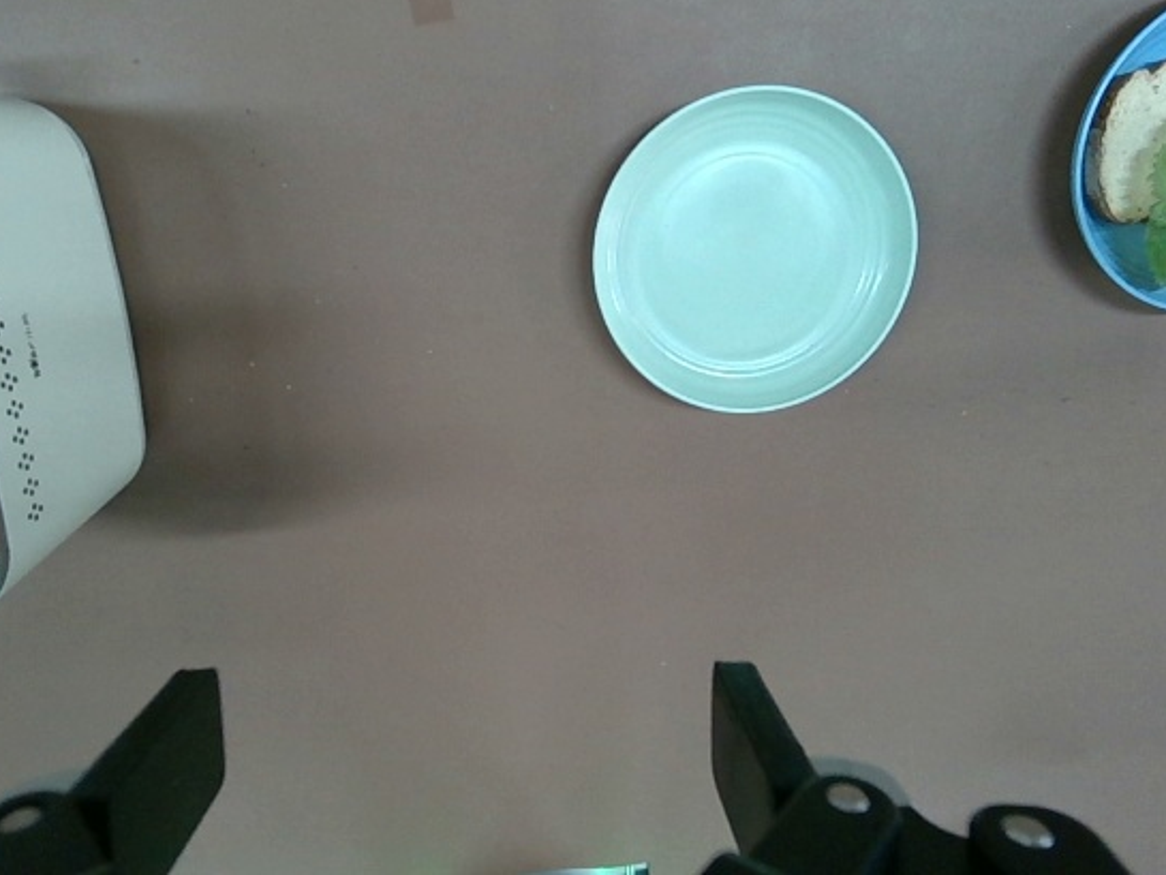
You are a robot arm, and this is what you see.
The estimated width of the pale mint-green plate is 0.198 m.
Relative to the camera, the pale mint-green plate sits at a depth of 0.515 m.
